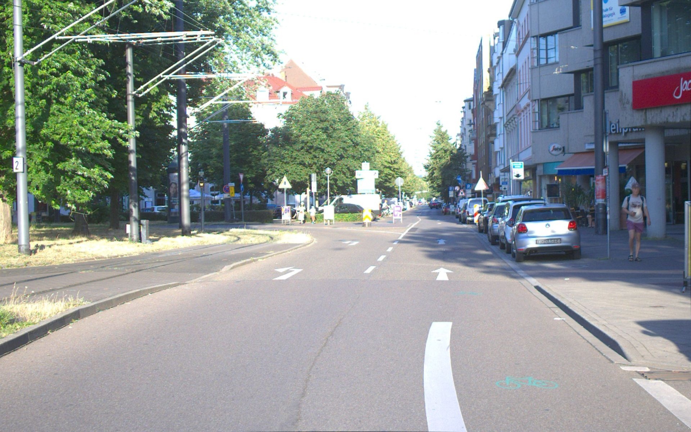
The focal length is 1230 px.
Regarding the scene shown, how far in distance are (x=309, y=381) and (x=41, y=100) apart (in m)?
26.1

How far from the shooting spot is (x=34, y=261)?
30.5 metres

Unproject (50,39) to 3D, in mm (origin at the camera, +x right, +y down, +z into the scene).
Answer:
(-8335, -4868, 35090)

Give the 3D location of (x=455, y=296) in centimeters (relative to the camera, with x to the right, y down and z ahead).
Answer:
(186, 140, 2042)

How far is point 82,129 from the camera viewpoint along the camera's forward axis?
114 ft

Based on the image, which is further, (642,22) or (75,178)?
(642,22)

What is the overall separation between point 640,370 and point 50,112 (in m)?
27.0

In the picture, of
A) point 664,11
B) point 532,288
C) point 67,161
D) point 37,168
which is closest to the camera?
point 532,288

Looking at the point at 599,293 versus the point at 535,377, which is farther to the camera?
the point at 599,293

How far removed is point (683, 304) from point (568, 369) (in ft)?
23.3

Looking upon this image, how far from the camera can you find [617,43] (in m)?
48.9

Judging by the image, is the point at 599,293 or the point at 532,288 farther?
the point at 532,288

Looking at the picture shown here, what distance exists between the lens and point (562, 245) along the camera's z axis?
30.9m

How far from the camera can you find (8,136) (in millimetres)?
35381

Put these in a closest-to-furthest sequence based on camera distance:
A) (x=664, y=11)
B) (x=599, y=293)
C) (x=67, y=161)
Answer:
(x=599, y=293), (x=67, y=161), (x=664, y=11)

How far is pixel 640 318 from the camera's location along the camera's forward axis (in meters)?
15.6

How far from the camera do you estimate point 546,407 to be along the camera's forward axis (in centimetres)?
916

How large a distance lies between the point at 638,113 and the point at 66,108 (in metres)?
17.7

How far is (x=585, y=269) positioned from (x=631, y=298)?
28.9 feet

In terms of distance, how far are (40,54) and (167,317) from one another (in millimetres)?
19893

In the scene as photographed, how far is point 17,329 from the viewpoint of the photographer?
543 inches

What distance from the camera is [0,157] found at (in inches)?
1407

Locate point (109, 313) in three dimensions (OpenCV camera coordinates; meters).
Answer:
(-3.26, 1.41, 17.18)
